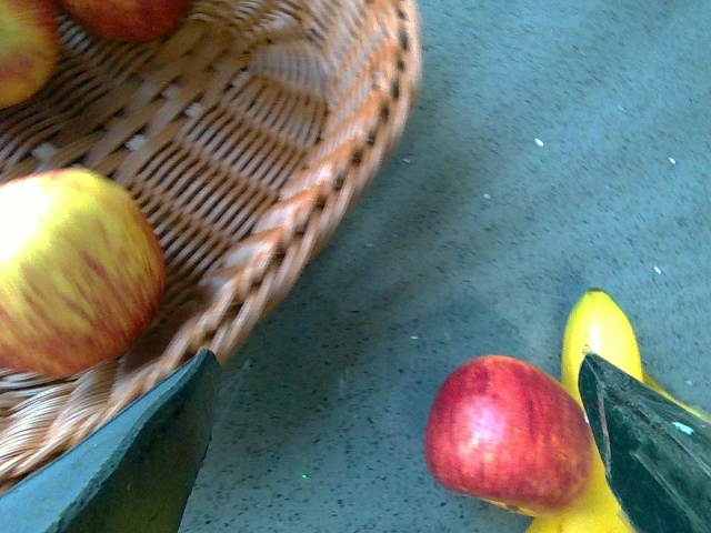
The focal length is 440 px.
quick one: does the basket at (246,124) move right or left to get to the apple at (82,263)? Left
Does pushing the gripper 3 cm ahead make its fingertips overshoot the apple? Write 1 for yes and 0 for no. 0
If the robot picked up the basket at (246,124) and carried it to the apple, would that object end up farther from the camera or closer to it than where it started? Closer
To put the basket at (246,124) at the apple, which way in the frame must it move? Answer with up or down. Down
